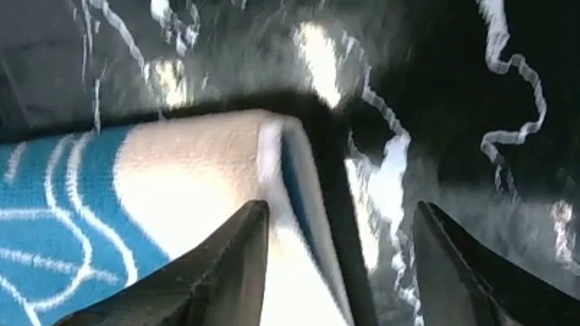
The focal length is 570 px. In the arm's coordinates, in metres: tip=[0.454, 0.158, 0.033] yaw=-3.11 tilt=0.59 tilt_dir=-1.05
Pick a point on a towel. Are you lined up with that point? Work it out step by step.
Towel: pixel (18, 235)
Spot straight below the gripper: (362, 182)
Offset right in the picture ≈ -0.123 m
Offset up in the picture ≈ -0.029 m
Picture right, in the arm's axes = (cos(yaw), sin(yaw)) = (cos(-3.11), sin(-3.11)) = (-1.000, -0.032)
Picture up, in the arm's axes = (-sin(yaw), cos(yaw)) = (0.032, -1.000)
Move = offset right × picture right + offset up × picture up = -0.123 × (-1.000, -0.032) + (-0.029) × (0.032, -1.000) = (0.122, 0.033) m
Target = tip + move = (0.454, 0.158) + (0.122, 0.033) = (0.576, 0.191) m
Distance to move = √(0.122² + 0.033²) = 0.126 m
Lined up (within 0.02 m)? 0.126 ≥ 0.02, so no
